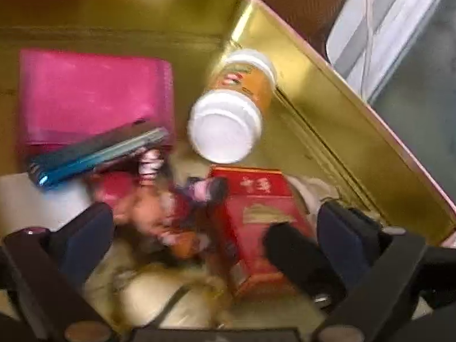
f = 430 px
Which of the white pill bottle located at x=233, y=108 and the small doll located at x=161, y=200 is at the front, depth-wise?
The small doll, it seems.
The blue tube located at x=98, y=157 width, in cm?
2.1 centimeters, roughly.
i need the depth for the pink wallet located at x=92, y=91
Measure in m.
Maybe 0.254 meters.
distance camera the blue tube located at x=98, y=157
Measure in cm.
I'd say 22.2 centimeters.
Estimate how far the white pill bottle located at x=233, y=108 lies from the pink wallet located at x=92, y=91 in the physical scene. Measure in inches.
They're about 3.7 inches apart.
